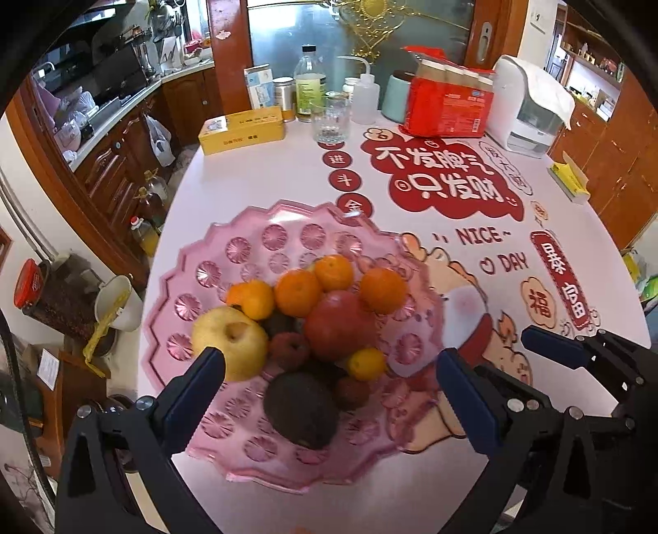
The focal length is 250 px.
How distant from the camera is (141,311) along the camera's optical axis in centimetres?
100.1

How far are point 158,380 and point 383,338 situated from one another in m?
0.215

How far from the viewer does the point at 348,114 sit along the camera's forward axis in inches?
17.18

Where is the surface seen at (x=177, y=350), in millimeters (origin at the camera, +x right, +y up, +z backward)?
(-144, -69, -205)

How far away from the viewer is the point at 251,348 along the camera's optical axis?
197 mm

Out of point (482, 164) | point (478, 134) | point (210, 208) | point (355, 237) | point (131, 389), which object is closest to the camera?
point (355, 237)

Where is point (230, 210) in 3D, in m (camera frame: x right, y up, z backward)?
(-0.150, 0.106, -0.362)

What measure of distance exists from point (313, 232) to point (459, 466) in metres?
0.312

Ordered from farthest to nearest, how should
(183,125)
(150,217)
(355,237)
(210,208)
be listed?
(183,125)
(150,217)
(210,208)
(355,237)

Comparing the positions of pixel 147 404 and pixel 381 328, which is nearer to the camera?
pixel 147 404

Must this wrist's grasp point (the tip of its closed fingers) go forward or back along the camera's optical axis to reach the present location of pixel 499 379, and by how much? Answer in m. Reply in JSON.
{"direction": "back", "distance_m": 0.024}

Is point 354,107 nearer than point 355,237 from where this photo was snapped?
No

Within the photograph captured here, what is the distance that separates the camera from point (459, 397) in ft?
0.269

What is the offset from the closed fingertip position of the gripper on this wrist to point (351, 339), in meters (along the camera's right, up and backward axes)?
(0.020, -0.015, -0.073)

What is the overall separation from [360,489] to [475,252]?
1.130 ft

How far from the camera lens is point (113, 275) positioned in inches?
36.08

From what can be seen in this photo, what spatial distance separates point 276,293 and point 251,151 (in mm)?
371

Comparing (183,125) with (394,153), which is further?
(183,125)

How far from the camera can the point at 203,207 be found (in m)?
0.369

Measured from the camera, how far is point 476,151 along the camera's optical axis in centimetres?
50.0

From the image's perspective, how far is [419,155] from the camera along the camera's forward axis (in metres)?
0.459

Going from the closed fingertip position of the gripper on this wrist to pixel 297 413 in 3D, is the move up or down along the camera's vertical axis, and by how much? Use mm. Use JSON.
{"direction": "down", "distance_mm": 58}

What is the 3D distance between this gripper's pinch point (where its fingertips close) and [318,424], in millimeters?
66

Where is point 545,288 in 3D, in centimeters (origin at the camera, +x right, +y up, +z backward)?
(35.6, -1.7, -30.0)

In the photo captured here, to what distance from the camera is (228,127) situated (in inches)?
16.99

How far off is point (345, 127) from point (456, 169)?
0.807ft

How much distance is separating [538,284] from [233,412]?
1.486ft
